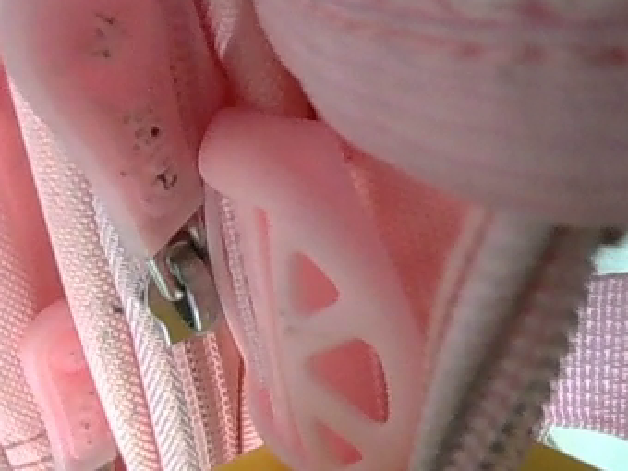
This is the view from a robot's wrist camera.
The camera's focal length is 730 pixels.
Query: What's the distance to the point at (313, 170) from the camera position, in centimeters? Round it. Tell me briefly.
Result: About 7 centimetres from the camera.
Query: How far away from the viewer does the point at (362, 277) sit, in centimeters? Round it. Tell me briefly.
Result: Approximately 7 centimetres.
Query: Could you tell me how far apart the point at (109, 12) and the point at (246, 146) really are, in centimeters? Round it. Tell me briefly.
Result: Roughly 2 centimetres.
Query: What distance separates the point at (313, 170) from the point at (362, 277), in centimeters? Round it. Tell me briefly.
Result: Approximately 1 centimetre.
